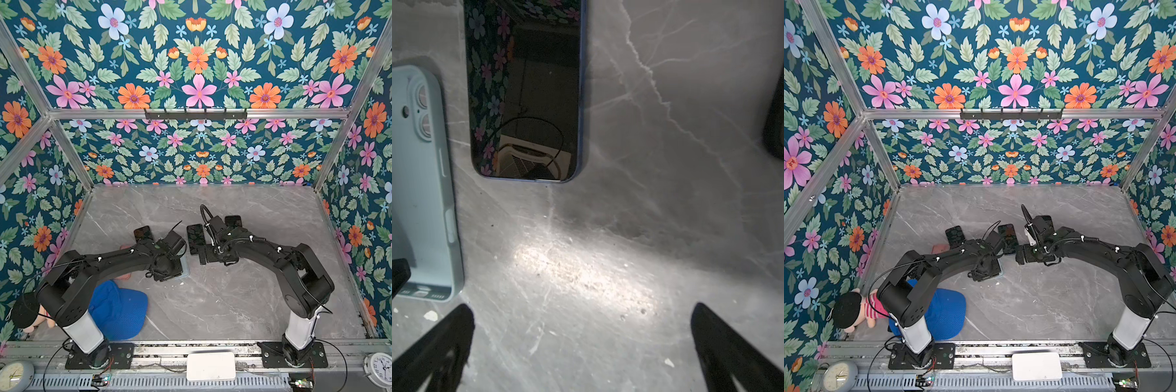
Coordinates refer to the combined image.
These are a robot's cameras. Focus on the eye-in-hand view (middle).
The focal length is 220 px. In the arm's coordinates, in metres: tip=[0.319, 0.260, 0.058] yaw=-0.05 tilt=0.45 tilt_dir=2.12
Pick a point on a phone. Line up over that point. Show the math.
Phone: pixel (526, 95)
Spot straight below the gripper: (594, 269)
Offset right in the image ≈ -0.040 m
Offset up in the image ≈ 0.099 m
Image right, in the arm's axes = (cos(yaw), sin(yaw)) = (cos(-0.05), sin(-0.05)) = (0.999, -0.050)
Image up, in the arm's axes = (-sin(yaw), cos(yaw)) = (0.050, 0.999)
Move = offset right · image right + offset up · image up = -0.040 · (0.999, -0.050) + 0.099 · (0.050, 0.999) = (-0.035, 0.101) m
Target = tip + move = (0.319, 0.260) + (-0.035, 0.101) = (0.284, 0.361) m
Length of the move = √((-0.035)² + 0.101²) = 0.107 m
Lined up already (within 0.02 m)? 0.107 ≥ 0.02, so no
